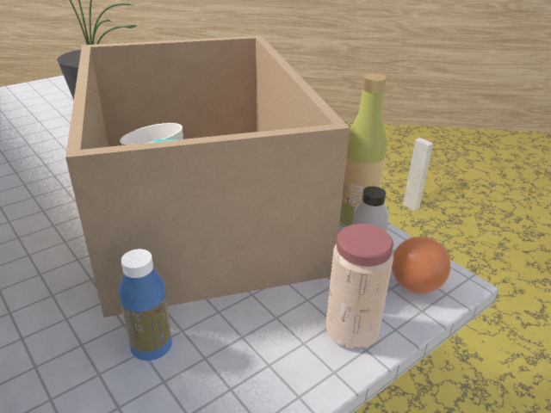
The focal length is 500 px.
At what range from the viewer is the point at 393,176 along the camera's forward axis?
2.802 metres

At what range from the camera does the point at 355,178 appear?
726mm

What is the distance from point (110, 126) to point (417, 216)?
6.215ft

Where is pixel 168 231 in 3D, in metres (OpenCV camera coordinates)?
(-0.122, 0.029, 0.565)

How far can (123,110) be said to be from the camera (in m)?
0.868

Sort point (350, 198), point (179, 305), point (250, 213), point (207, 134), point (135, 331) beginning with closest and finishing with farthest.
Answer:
point (135, 331)
point (250, 213)
point (179, 305)
point (350, 198)
point (207, 134)

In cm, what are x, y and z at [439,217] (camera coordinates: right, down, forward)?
(81.6, 5.4, 247.2)

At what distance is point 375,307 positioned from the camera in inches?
21.11

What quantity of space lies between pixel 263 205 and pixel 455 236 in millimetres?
1964

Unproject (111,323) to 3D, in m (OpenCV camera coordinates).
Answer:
(-0.198, 0.141, 0.599)

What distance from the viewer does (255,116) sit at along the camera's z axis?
0.943 meters

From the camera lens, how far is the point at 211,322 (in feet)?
1.981

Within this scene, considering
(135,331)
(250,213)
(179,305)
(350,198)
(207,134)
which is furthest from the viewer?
(207,134)

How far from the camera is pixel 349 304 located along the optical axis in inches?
20.96

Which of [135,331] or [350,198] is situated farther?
[350,198]

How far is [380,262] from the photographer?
0.503 meters

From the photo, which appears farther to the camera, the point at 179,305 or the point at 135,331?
the point at 179,305

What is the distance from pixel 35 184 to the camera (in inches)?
33.98

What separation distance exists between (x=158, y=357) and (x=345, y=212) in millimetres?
356

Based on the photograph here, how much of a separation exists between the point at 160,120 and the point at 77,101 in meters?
0.295

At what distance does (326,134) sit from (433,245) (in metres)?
0.202

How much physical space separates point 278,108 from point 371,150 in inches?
6.79

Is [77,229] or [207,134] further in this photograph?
[207,134]
